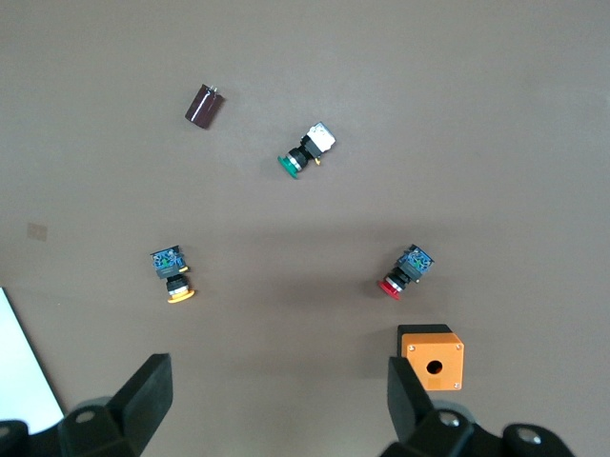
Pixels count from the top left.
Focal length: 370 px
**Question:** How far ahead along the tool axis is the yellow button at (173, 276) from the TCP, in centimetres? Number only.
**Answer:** 36.8

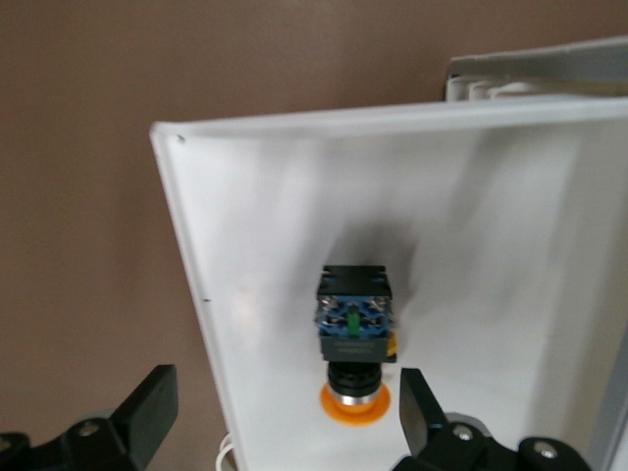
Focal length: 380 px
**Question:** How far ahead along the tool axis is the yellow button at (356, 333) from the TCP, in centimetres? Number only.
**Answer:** 2.5

